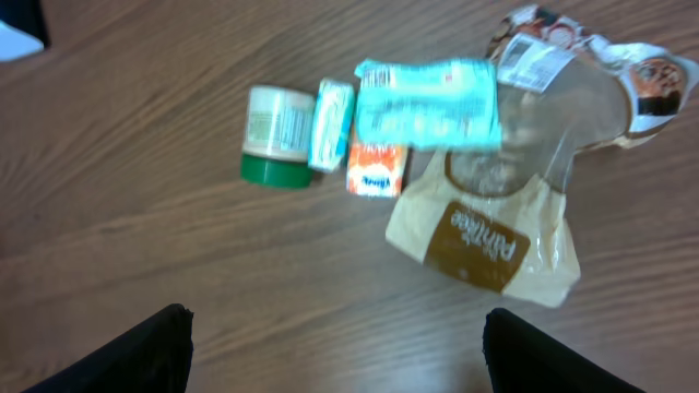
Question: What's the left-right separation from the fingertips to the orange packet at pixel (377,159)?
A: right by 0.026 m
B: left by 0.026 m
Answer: A

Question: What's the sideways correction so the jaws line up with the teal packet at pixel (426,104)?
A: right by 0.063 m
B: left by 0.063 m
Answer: A

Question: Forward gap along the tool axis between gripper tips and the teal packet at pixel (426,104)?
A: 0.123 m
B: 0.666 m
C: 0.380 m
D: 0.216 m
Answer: D

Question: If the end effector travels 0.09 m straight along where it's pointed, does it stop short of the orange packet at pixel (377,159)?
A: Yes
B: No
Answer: A

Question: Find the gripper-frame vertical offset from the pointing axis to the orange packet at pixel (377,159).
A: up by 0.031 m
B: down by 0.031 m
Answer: B

